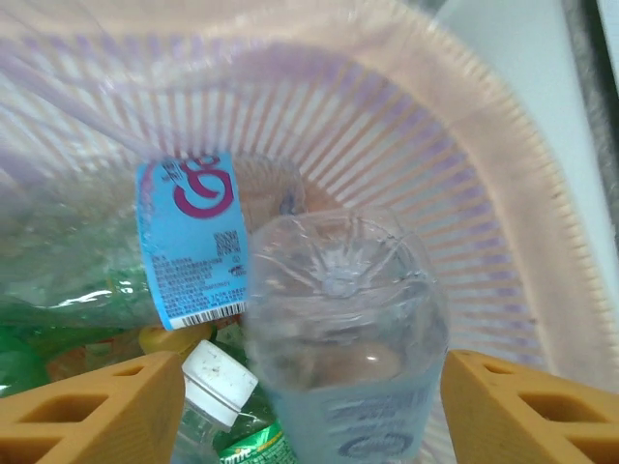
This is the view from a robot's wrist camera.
Hey, which is nearer the camera, the point at x=482, y=138 or the point at x=602, y=68?
Answer: I'd say the point at x=482, y=138.
Distance from the point at x=549, y=396 to the point at x=482, y=138?
Answer: Roughly 8.2 centimetres in a straight line.
How much farther from the camera is the point at x=580, y=79 than the point at x=243, y=381?
Answer: Approximately 19.8 centimetres.
Straight-line distance, the point at x=602, y=68 to the point at x=580, y=79?
Answer: Just about 2.0 centimetres.
The point at x=54, y=304 — depth?
Answer: It's about 14.4 centimetres away.
Find the depth of the point at x=549, y=396.
Answer: Close to 7.1 centimetres.
Depth reading at the point at x=463, y=430?
Answer: Around 8.3 centimetres.
Distance between the point at x=243, y=381 and the point at x=463, y=430 please
Answer: Best guess: 8.7 centimetres.
